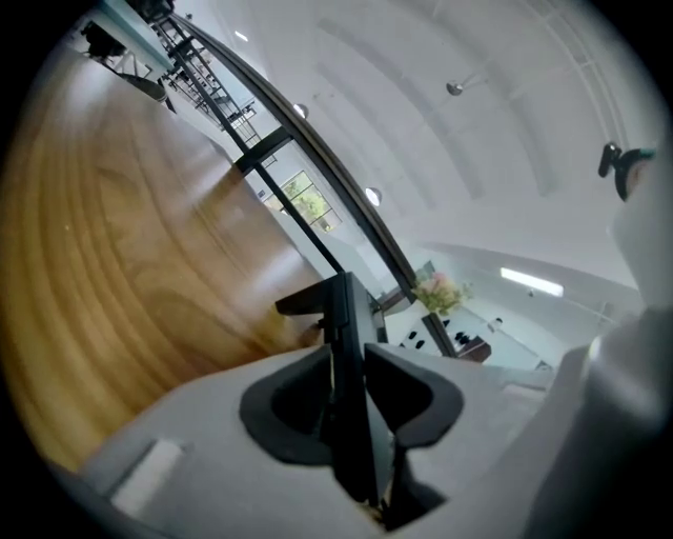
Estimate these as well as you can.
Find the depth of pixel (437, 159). 2801 millimeters
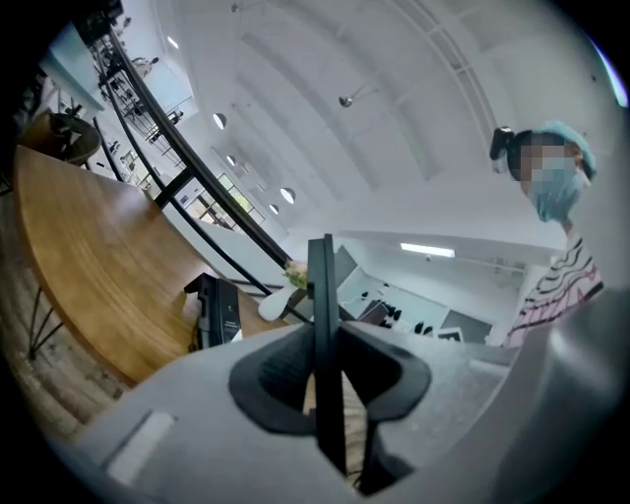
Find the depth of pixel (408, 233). 2069 millimeters
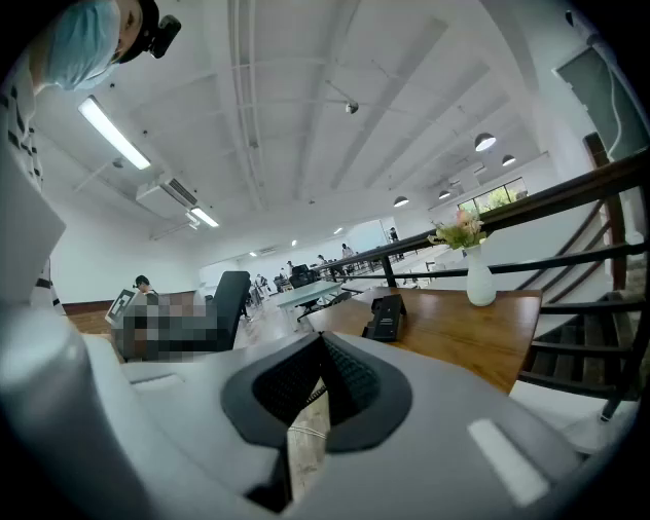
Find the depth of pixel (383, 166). 4745 millimeters
